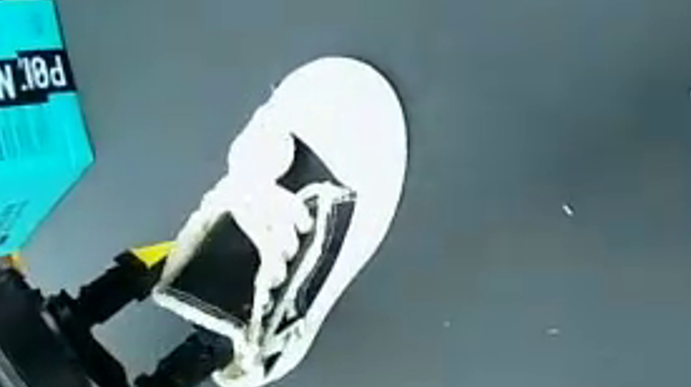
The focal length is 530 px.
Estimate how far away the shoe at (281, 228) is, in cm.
31.6
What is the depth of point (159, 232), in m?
0.471
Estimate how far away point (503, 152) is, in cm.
29.7
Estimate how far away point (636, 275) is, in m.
0.275
